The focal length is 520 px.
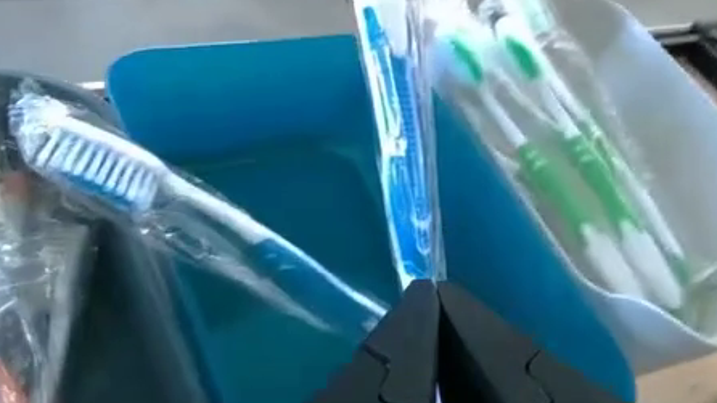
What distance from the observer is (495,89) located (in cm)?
22.9

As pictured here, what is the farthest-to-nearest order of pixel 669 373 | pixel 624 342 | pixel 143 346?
pixel 669 373, pixel 624 342, pixel 143 346

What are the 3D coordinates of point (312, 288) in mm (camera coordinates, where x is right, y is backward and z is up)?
(-15, -170, -28)

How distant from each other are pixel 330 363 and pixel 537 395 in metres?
0.161

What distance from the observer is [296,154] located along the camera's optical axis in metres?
0.265

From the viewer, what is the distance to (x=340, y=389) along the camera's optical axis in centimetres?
6.2

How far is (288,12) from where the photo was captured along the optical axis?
1.795m

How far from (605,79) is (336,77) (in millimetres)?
175

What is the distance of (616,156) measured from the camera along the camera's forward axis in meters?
0.259

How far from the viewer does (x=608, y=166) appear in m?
0.256

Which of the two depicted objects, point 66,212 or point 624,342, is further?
point 624,342

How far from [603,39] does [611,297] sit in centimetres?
19.1

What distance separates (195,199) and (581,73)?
0.195 metres

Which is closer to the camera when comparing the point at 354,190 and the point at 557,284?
the point at 557,284

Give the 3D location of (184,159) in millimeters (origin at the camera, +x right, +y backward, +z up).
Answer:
(-77, -234, 18)

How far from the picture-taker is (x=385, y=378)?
6.4cm

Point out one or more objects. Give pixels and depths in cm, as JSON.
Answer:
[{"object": "blue bin", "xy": [249, 103], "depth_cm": 23.1}, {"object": "blue toothbrush", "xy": [391, 103], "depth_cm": 11.8}]

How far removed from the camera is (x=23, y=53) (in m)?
1.355
